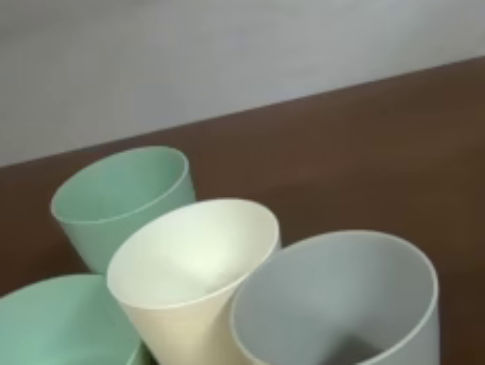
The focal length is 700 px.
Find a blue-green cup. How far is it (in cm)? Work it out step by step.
Pixel: (134, 185)
Endpoints: (69, 239), (180, 151)
Size in the image = √((180 - 69)² + (239 - 151)²) = 142 px
Actual size ≈ 7.8 cm
Distance = focal length × actual size / size in the image = 700 × 7.8 / 142 = 38.5 cm
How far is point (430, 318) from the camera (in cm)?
22.5
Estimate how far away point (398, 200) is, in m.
0.444
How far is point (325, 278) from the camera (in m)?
0.286
